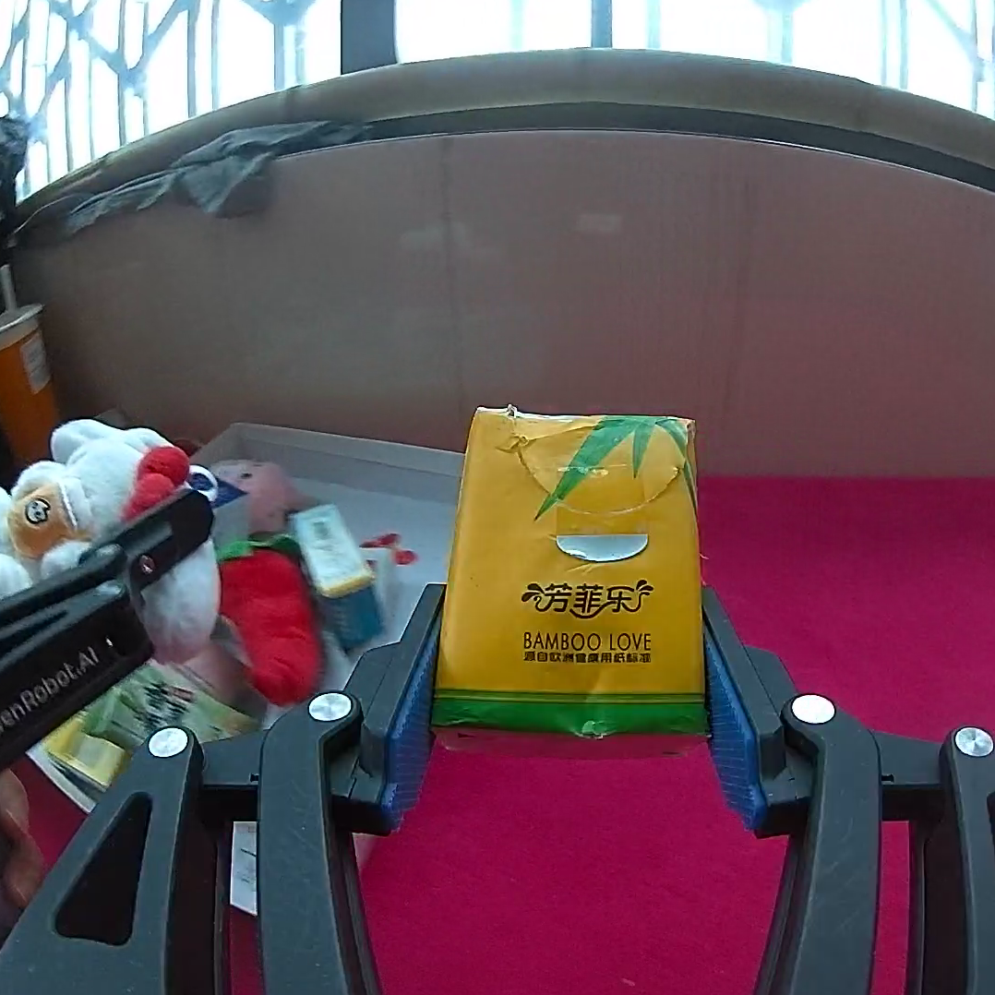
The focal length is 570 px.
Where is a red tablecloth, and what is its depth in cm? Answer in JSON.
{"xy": [989, 645], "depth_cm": 25.6}
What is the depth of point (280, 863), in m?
0.044
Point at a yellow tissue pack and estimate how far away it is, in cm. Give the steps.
Position in the image: (574, 562)
Opposite edges: (448, 566), (701, 581)
Span in the image = sqrt((701 - 448)^2 + (581 - 566)^2) = 253 px
Real span: about 4.7 cm
Depth = focal length * real span / span in the image = 570 * 4.7 / 253 = 10.6 cm
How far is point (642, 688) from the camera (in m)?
0.089
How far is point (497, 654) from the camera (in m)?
0.092
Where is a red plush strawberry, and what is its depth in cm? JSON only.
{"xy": [279, 627], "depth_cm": 21.0}
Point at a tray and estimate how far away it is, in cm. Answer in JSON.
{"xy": [389, 461], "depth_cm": 39.1}
